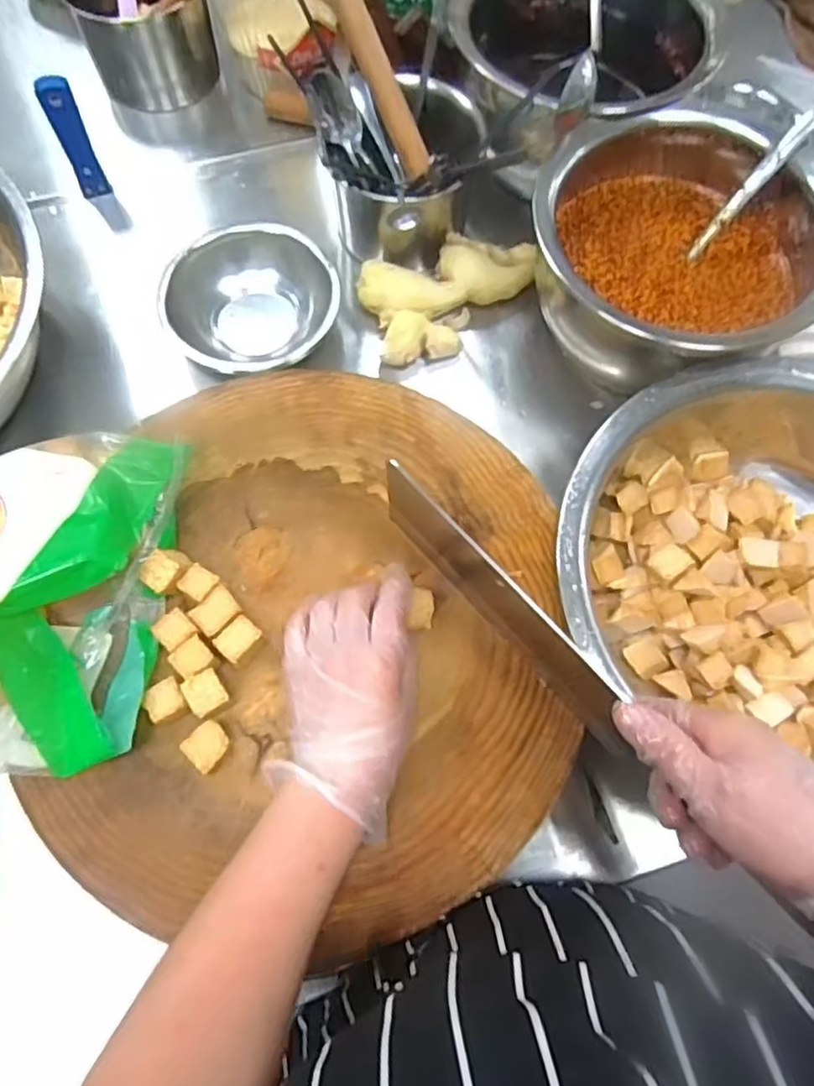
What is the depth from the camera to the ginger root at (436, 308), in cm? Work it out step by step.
Edge pixels: (362, 307), (536, 250)
Physical size across the view ~ 18.2 cm
Size in pixels = sqrt((536 - 362)**2 + (307 - 250)**2) = 183 px
Focal length ~ 670 px
Distance from the camera = focal length * physical size / size in pixels = 670 * 18.2 / 183 = 66.6 cm
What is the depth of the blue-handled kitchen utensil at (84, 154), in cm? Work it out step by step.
Edge pixels: (45, 76), (119, 231)
Physical size across the view ~ 17.9 cm
Size in pixels = sqrt((119 - 45)**2 + (231 - 76)**2) = 172 px
Distance from the camera = focal length * physical size / size in pixels = 670 * 17.9 / 172 = 69.7 cm
